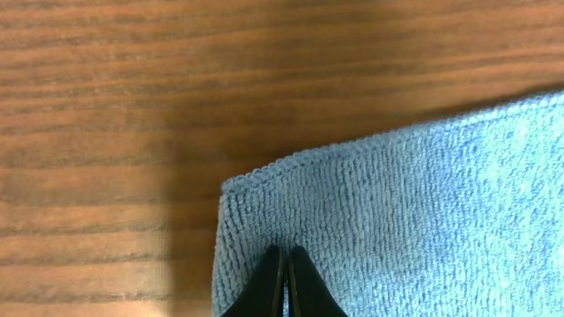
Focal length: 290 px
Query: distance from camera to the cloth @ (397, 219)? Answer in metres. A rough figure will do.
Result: 0.10 metres.
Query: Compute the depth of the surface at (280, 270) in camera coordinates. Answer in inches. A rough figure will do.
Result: 3 inches.
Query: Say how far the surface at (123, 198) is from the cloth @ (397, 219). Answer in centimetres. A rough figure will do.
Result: 9 centimetres.
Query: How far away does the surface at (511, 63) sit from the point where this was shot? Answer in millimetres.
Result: 99 millimetres.
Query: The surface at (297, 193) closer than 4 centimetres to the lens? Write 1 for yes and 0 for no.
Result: 0
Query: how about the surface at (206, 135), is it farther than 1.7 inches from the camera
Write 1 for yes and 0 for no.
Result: 1
